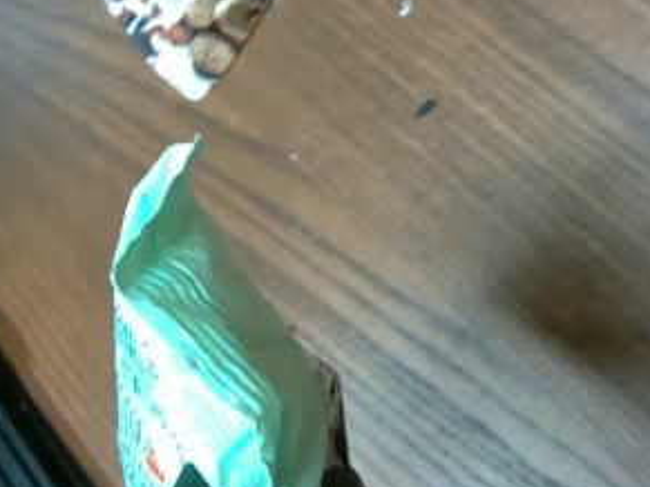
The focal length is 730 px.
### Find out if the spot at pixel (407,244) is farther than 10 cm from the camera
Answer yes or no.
Yes.

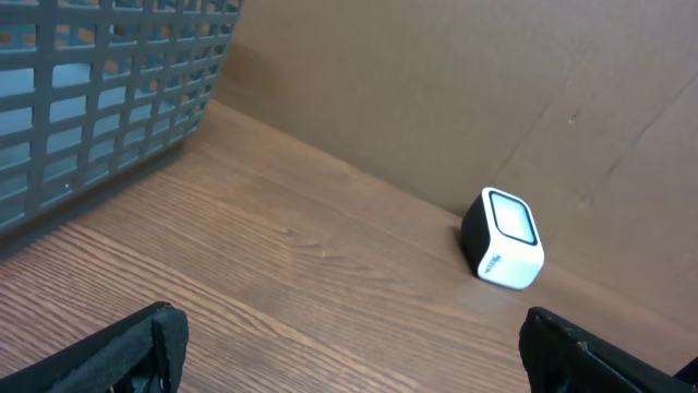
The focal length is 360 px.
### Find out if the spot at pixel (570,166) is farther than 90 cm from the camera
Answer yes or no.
No.

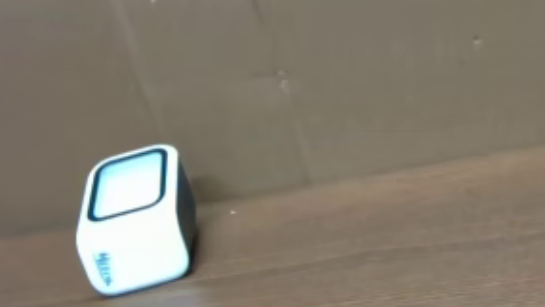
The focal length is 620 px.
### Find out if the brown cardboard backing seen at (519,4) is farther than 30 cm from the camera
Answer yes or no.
Yes.

